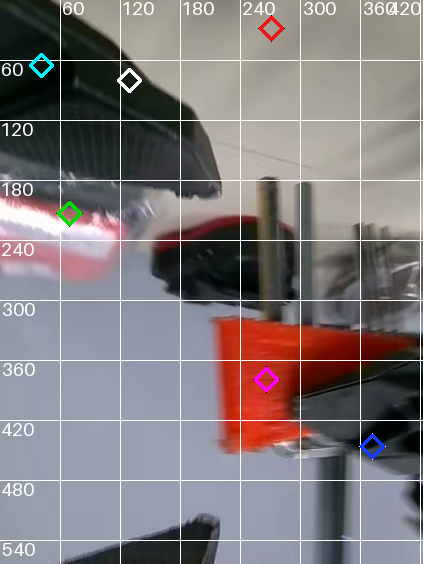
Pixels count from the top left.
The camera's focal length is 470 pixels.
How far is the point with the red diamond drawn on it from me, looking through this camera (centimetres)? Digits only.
20.3
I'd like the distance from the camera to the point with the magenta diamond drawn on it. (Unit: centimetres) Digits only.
10.5
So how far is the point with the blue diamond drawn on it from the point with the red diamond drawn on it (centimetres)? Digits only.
17.9
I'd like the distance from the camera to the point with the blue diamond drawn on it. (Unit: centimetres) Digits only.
10.2
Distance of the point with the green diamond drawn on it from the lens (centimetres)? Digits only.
40.4
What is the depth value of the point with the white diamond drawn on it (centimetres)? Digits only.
6.6
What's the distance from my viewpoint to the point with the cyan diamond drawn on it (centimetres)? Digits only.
6.0
